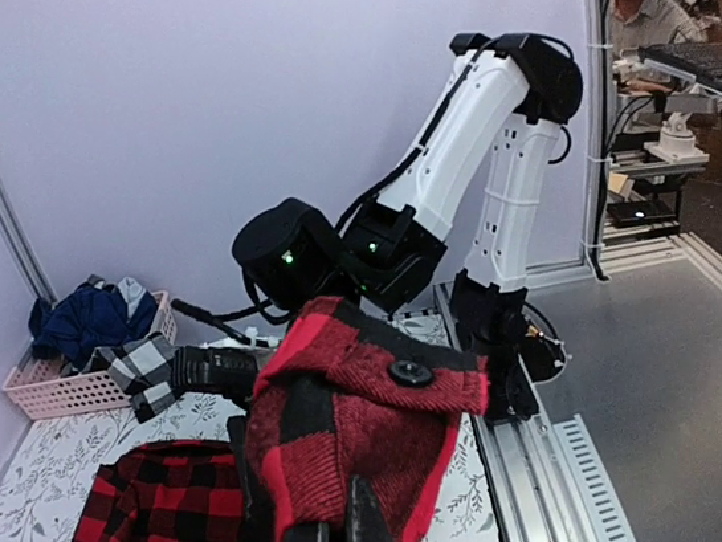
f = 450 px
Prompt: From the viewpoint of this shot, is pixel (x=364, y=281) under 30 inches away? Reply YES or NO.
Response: YES

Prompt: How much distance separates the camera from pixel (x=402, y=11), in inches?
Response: roughly 21.6 inches

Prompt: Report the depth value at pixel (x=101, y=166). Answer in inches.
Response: roughly 25.0 inches

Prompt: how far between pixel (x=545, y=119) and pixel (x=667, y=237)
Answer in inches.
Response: roughly 22.8 inches

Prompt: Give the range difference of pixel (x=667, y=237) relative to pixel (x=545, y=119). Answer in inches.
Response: roughly 14.5 inches

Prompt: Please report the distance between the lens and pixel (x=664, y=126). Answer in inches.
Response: roughly 41.7 inches

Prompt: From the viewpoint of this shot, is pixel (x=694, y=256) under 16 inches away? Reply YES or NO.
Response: NO

